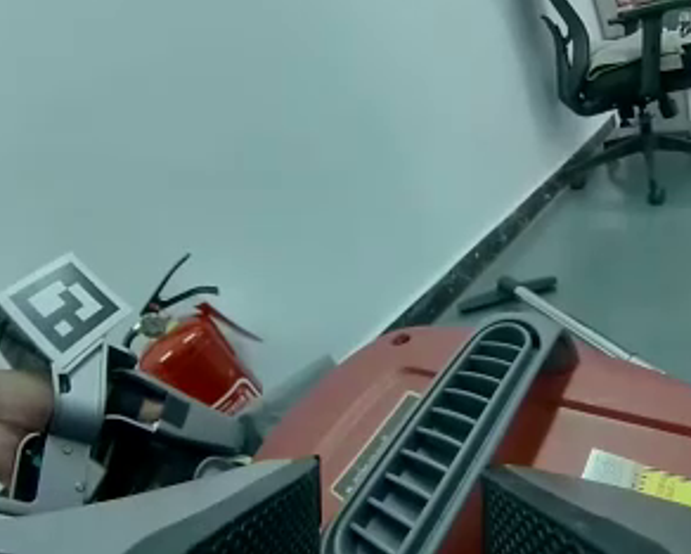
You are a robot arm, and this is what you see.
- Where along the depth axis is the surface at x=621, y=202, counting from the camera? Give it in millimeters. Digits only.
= 1030
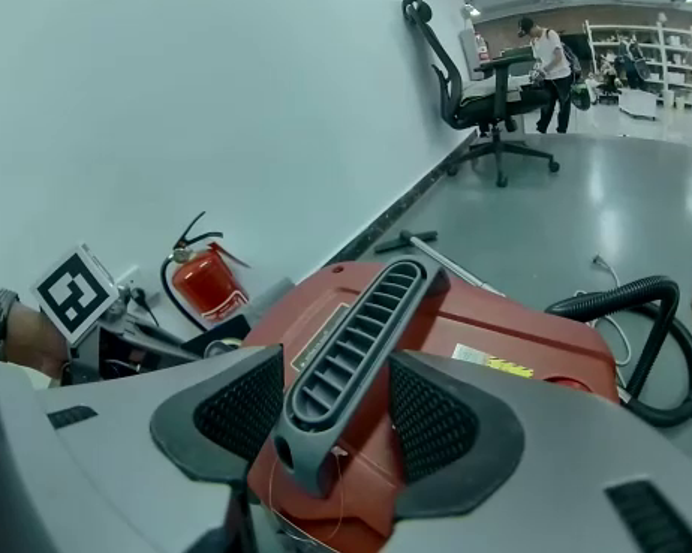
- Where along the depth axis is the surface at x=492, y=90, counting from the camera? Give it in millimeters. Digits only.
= 776
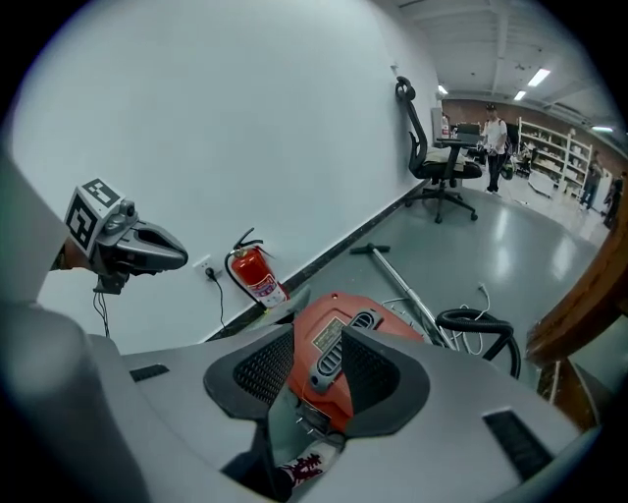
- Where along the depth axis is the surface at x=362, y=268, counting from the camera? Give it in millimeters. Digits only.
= 870
